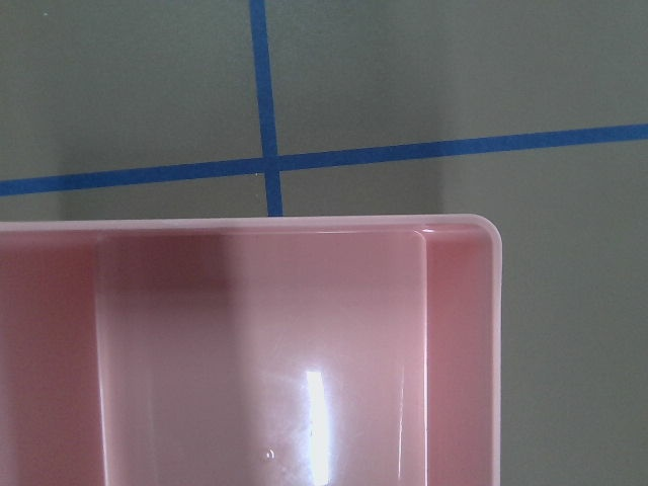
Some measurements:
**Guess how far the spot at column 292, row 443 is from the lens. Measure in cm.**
It's roughly 32.2 centimetres from the lens.

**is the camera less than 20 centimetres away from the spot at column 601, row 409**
No.

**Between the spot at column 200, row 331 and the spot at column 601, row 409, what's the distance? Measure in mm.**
About 284 millimetres.

